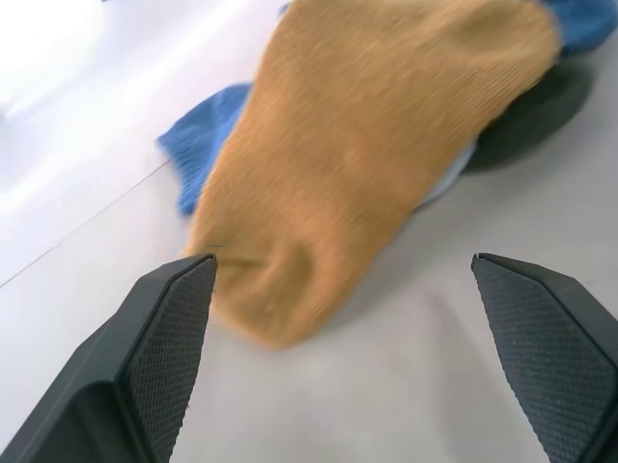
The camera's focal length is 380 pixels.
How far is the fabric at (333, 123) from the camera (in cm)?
13.1
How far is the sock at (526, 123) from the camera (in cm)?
14.2
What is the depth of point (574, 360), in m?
0.06
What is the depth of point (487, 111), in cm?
11.9
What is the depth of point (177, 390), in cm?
7.4
